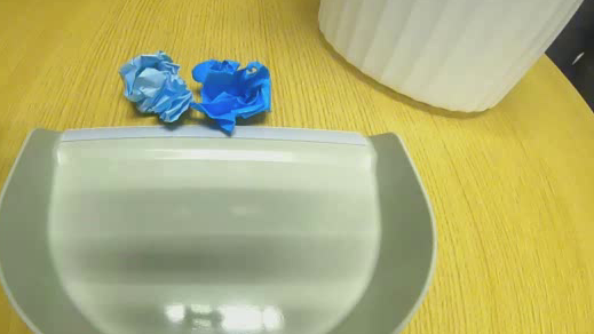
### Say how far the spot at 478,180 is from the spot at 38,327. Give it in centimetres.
Roughly 27.6 cm.

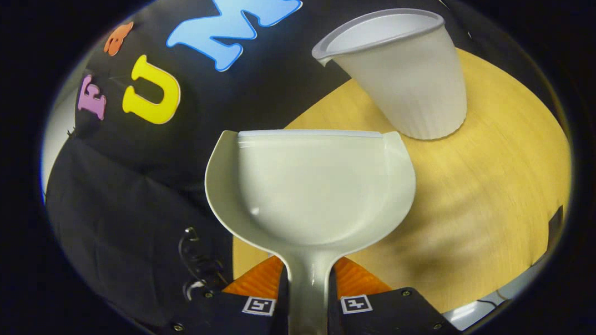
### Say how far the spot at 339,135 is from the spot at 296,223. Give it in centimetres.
Roughly 11.5 cm.

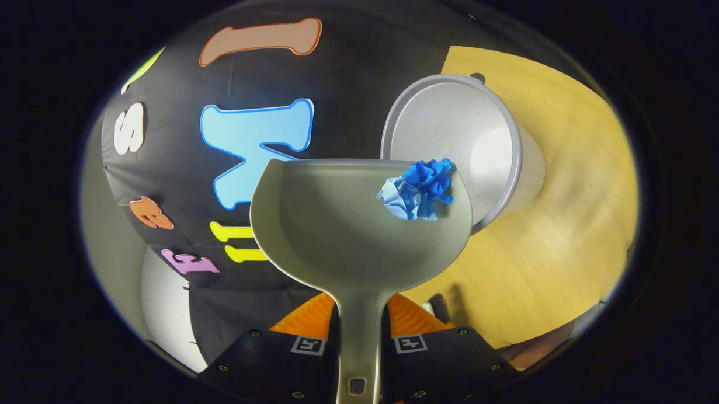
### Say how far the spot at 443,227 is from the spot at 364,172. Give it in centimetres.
Roughly 8.6 cm.

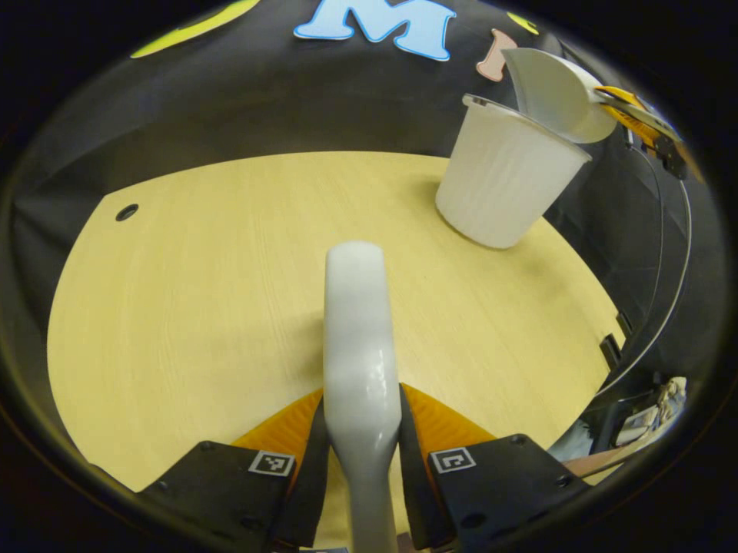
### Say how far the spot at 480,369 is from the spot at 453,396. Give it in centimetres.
Roughly 5.3 cm.

